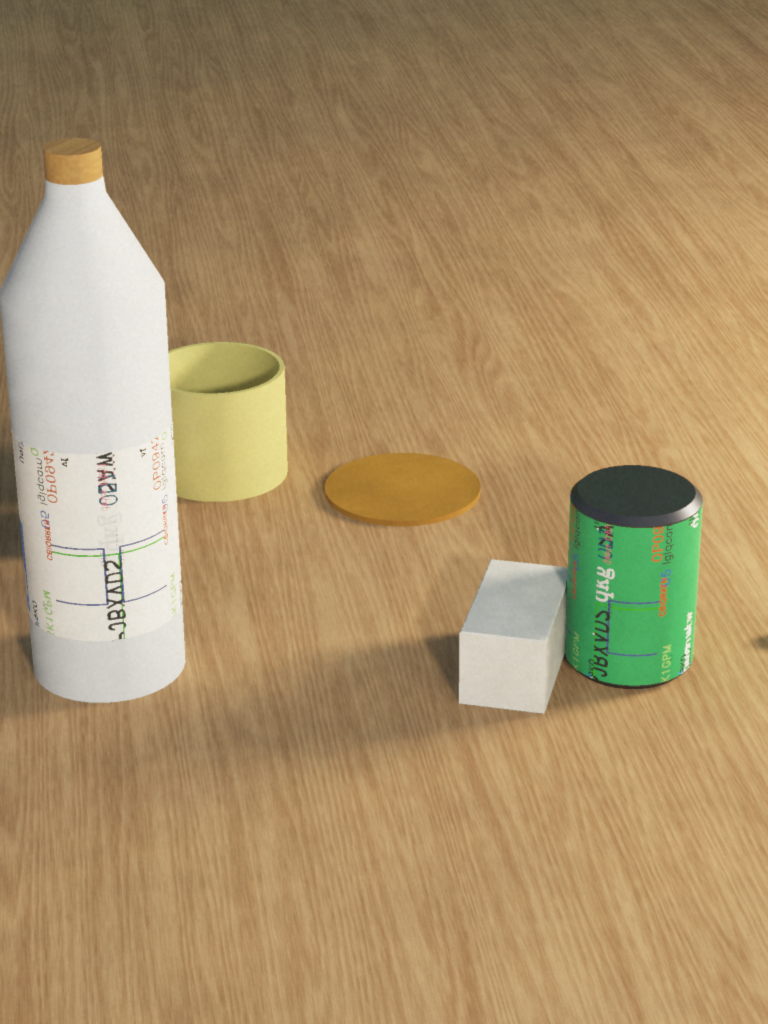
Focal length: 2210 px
How far off is the bottle seen at (x=93, y=442) from whoever took this picture (m)? Just the number. -> 1.18
Which is nearer in depth, point (x=182, y=376) or the box seen at (x=514, y=637)? -> box seen at (x=514, y=637)
i need the depth for the mug seen at (x=229, y=425)
(Unit: m) Just the number. -> 1.45
So how far away from us is the coaster seen at (x=402, y=489) in this picture (m)? Just the number. -> 1.48
